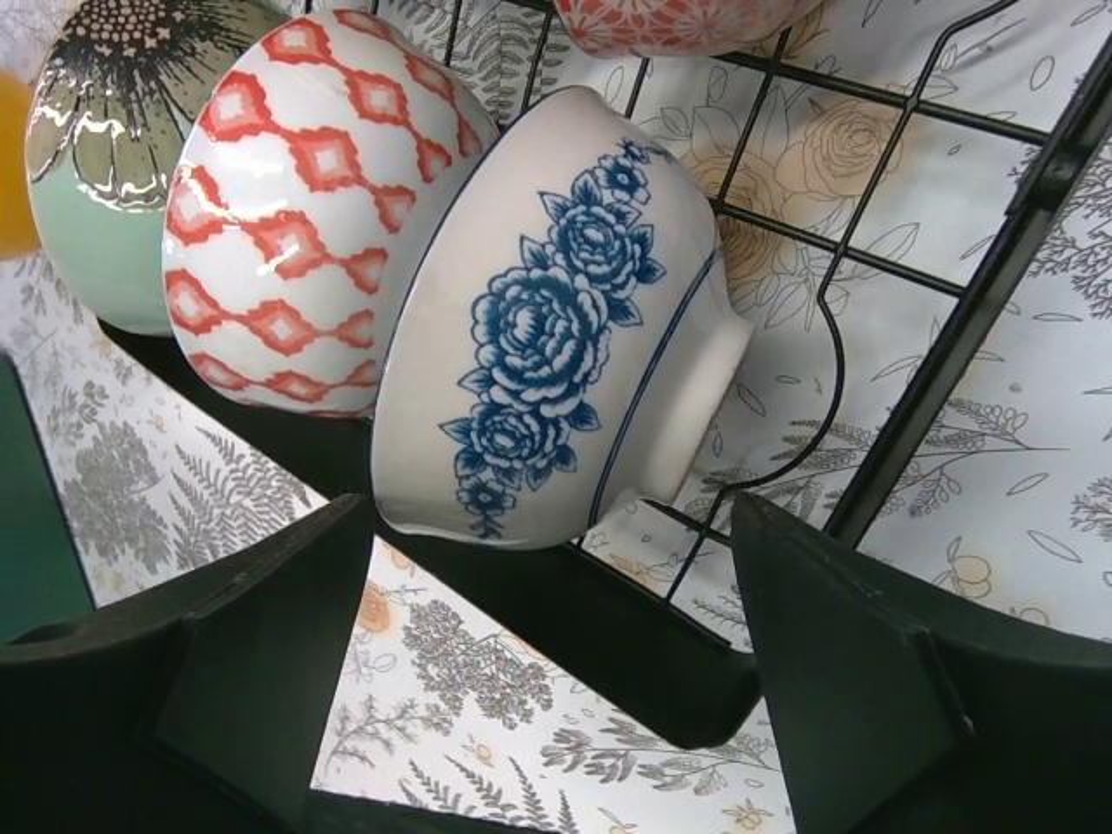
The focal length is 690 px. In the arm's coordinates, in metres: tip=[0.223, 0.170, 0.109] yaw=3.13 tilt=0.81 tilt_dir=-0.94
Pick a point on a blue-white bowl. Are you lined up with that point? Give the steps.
Blue-white bowl: pixel (569, 343)
Where the gripper would land if lowered straight down: (550, 512)
Gap right in the picture: about 0.009 m
Gap up in the picture: about 0.039 m
Picture right, in the arm's axes = (cos(yaw), sin(yaw)) = (cos(3.13), sin(3.13)) = (-1.000, 0.012)
Picture up, in the arm's axes = (-sin(yaw), cos(yaw)) = (-0.012, -1.000)
Move = gap right * picture right + gap up * picture up = 0.009 * (-1.000, 0.012) + 0.039 * (-0.012, -1.000) = (-0.009, -0.039) m
New position = tip + move = (0.223, 0.170) + (-0.009, -0.039) = (0.214, 0.131) m
Distance to move = sqrt((-0.009)^2 + (-0.039)^2) = 0.040 m
Lined up (within 0.02 m)? 0.040 >= 0.02, so no
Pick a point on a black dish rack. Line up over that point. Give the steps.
Black dish rack: pixel (628, 643)
Where the gripper would land if lowered straight down: (550, 512)
Gap right in the picture: about -0.005 m (measured in the arm's xy plane; from this camera angle, the point appears right of the landing spot)
Gap up in the picture: about -0.061 m
Picture right, in the arm's axes = (cos(yaw), sin(yaw)) = (cos(3.13), sin(3.13)) = (-1.000, 0.012)
Picture up, in the arm's axes = (-sin(yaw), cos(yaw)) = (-0.012, -1.000)
Move = gap right * picture right + gap up * picture up = -0.005 * (-1.000, 0.012) + (-0.061) * (-0.012, -1.000) = (0.006, 0.061) m
New position = tip + move = (0.223, 0.170) + (0.006, 0.061) = (0.229, 0.231) m
Distance to move = sqrt(0.006^2 + 0.061^2) = 0.061 m
Already lined up (within 0.02 m)? 0.061 >= 0.02, so no
